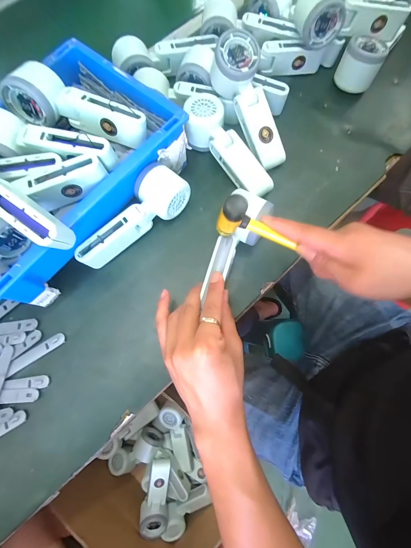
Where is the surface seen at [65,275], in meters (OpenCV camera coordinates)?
(-0.187, 0.003, 0.356)

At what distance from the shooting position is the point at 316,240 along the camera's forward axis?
0.26 m

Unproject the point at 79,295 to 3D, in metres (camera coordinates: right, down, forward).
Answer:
(-0.166, 0.029, 0.348)

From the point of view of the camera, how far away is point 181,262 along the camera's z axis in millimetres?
368

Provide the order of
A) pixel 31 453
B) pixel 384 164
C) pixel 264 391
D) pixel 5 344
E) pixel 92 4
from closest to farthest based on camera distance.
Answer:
pixel 31 453 → pixel 5 344 → pixel 384 164 → pixel 264 391 → pixel 92 4

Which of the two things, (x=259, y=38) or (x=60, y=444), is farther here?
(x=259, y=38)

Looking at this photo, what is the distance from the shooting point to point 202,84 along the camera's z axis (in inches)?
15.27

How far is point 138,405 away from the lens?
12.37 inches

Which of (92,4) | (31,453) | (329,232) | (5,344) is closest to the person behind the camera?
(329,232)

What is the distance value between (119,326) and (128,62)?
1.247ft

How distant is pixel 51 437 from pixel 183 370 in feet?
0.63

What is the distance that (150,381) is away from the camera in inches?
12.69

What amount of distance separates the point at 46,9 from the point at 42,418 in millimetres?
1819

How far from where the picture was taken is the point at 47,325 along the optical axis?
0.34m

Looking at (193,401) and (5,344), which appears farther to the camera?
(5,344)

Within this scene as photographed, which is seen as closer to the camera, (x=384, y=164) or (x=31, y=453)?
(x=31, y=453)

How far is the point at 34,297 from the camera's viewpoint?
31.6cm

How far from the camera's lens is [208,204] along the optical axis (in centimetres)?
38.5

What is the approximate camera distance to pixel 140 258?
364mm

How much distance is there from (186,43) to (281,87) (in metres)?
0.17

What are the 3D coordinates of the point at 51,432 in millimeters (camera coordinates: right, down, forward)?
(-179, 185, 307)

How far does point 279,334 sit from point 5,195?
0.57 m

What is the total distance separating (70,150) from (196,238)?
18.0 cm
